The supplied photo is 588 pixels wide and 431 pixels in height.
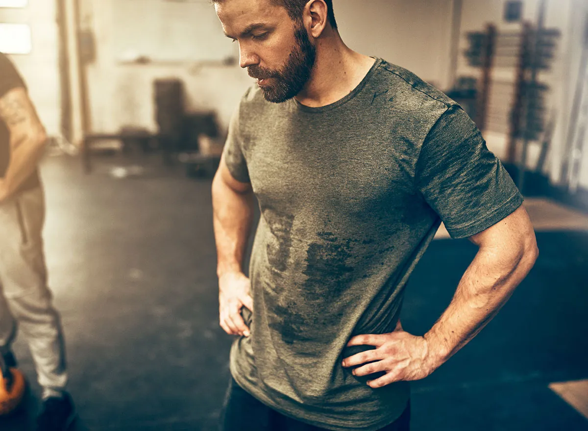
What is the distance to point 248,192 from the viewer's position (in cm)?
134

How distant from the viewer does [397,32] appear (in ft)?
9.41

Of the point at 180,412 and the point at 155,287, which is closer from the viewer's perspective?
the point at 180,412

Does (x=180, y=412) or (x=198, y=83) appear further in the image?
(x=198, y=83)

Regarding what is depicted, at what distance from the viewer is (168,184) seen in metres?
6.03

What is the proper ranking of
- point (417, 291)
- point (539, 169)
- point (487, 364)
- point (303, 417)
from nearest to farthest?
point (303, 417) → point (487, 364) → point (417, 291) → point (539, 169)

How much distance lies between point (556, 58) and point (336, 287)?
5.64 meters

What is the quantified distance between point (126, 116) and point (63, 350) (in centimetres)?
614

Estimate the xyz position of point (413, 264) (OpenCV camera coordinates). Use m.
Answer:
(0.22, 0.09, 1.04)

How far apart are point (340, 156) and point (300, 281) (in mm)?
248

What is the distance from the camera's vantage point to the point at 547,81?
596cm

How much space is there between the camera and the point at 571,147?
5570 millimetres

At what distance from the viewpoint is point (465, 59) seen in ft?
24.5

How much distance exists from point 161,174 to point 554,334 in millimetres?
4676

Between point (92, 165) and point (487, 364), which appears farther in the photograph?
point (92, 165)

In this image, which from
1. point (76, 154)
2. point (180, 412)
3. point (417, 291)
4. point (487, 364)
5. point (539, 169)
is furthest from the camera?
point (76, 154)

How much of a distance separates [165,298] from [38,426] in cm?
125

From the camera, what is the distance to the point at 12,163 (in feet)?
5.98

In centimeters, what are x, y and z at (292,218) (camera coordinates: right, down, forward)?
(0, 1, 105)

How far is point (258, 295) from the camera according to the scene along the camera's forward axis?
1.16m

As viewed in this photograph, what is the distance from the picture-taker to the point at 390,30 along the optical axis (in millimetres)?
2592

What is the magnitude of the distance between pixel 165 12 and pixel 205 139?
6.33ft

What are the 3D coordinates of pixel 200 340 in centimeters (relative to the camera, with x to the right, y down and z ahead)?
(-46, 62, 280)
